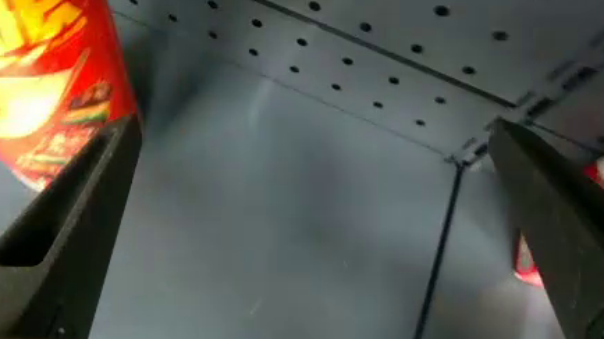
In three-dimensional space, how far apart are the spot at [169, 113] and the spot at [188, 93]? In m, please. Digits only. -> 0.017
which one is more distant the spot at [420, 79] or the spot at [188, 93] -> spot at [188, 93]
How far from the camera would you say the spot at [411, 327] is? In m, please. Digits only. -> 0.244
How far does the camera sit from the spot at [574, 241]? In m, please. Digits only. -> 0.089
